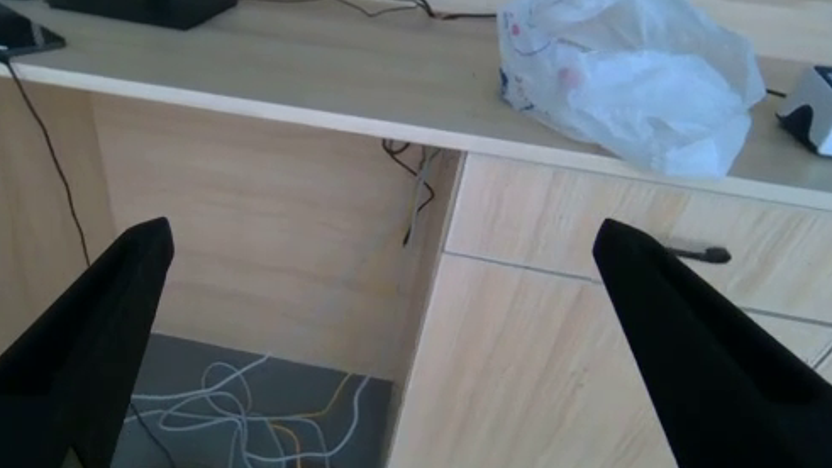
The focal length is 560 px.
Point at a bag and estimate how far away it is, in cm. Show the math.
Location: (634, 53)
Edges: (501, 10), (749, 115)
Apparent size = √((749 - 501)² + (115 - 10)²) = 269 px
True size ≈ 24.7 cm
Distance from the camera = focal length × true size / apparent size = 560 × 24.7 / 269 = 51.4 cm
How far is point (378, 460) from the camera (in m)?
1.279
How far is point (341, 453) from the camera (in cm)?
129.0
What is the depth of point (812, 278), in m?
0.582
